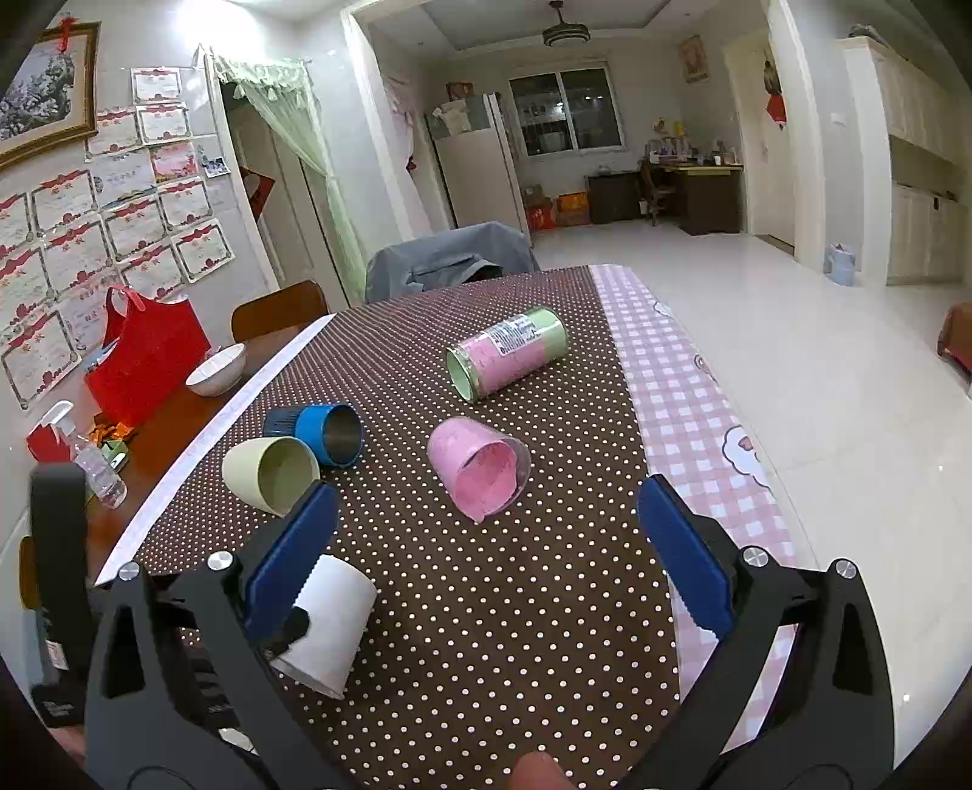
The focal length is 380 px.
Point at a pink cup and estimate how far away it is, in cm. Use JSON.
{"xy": [480, 465], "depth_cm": 28.2}
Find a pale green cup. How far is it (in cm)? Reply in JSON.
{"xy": [271, 470], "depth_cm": 34.1}
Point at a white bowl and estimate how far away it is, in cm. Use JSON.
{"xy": [220, 371], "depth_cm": 62.8}
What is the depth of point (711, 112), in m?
2.842
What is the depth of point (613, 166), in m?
4.218
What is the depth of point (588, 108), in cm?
384.7
